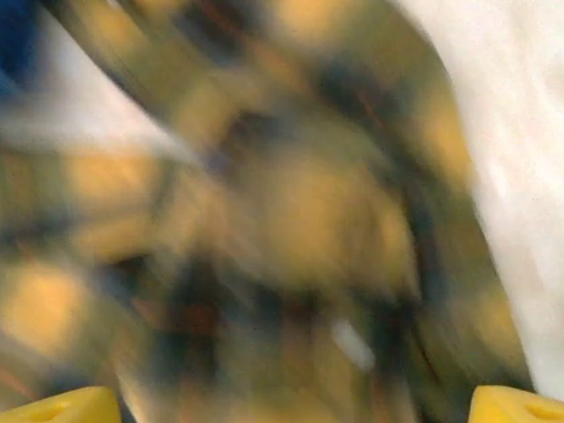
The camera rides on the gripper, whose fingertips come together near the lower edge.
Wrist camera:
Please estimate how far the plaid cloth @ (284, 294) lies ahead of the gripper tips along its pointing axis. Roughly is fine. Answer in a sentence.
Projected onto the approach axis, the distance from the fingertips to the plaid cloth @ (284, 294) comes to 0.18 metres.
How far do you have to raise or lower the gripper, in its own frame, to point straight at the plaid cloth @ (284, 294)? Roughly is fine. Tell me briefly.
Go 0.10 metres down.
